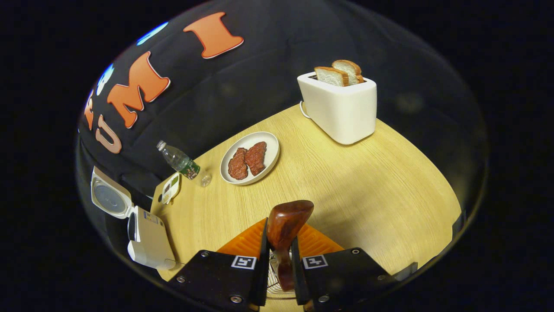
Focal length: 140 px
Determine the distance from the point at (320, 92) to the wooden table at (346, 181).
Approximately 0.207 m
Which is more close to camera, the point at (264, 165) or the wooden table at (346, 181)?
The wooden table at (346, 181)
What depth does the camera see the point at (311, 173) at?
Approximately 0.293 m
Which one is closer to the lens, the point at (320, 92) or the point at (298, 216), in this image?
The point at (298, 216)
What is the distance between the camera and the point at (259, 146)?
Approximately 0.407 m
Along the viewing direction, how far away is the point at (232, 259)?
Approximately 0.061 m
